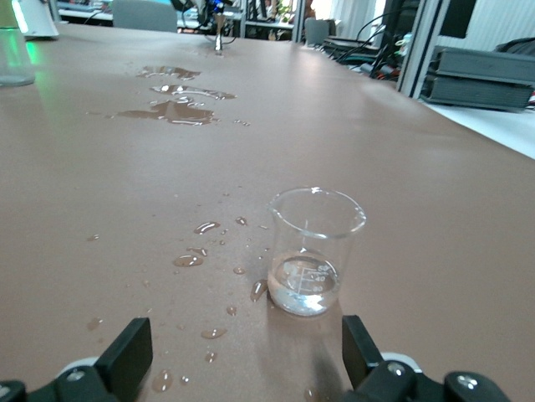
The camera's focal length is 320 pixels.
Query: Making a collage where they overlap and the real depth order is kept, which of the bottle @ (17,73) or the cup goes behind?
A: the cup
B: the bottle
Result: B
Query: If the picture loses rows of pixels from its bottom, does the cup outlast the bottle @ (17,73)?
A: no
B: yes
Result: A
Query: Trimming one side off the image so that the bottle @ (17,73) is cut out, which side goes, the left or right?
A: right
B: left
Result: B
Query: A person stands in front of the camera, facing it. Which of their hands, right or left, is farther from the bottle @ (17,73)?
A: right
B: left
Result: B
Query: For the cup and the bottle @ (17,73) to be equally far from the camera by moving only the cup, should the cup go away from the camera or toward the camera?
A: away from the camera
B: toward the camera
Result: A
Query: To crop the bottle @ (17,73) out of the photo while keeping the cup, which edge should you trim from: top or bottom?
A: top
B: bottom
Result: A
